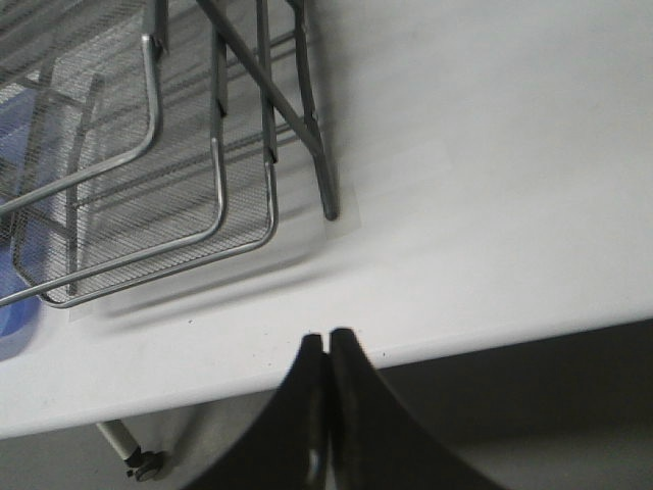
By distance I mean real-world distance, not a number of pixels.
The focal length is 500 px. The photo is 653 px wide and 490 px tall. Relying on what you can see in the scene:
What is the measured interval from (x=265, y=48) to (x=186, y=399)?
0.927ft

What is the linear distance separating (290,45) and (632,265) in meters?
0.336

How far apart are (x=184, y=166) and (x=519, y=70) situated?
0.303 metres

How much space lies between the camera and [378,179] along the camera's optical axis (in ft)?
1.290

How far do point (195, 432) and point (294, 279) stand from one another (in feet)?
3.510

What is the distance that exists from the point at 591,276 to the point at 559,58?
6.35 inches

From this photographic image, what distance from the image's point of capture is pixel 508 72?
37.6 cm

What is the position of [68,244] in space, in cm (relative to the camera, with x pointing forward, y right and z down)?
(48.1, -24.2, 1.1)

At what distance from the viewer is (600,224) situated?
0.311 meters

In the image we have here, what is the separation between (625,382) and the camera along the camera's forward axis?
0.910 meters

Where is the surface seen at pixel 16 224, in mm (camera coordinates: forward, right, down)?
(451, -273, -8)

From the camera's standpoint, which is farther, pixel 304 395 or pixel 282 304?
pixel 282 304

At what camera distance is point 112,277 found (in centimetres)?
42.8

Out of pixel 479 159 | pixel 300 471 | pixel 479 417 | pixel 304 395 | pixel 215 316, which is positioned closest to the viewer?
pixel 300 471

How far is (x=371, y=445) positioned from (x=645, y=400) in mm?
1027

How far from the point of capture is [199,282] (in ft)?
1.433

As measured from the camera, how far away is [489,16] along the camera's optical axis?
0.401 m

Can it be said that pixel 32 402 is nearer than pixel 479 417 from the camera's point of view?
Yes

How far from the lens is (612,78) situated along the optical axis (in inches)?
13.38

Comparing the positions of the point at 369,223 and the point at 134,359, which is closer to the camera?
the point at 369,223

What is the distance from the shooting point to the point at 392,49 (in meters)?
0.433

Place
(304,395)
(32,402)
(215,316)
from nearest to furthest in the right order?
(304,395) → (215,316) → (32,402)

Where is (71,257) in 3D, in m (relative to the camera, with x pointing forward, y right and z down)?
(0.471, -0.234, 0.023)
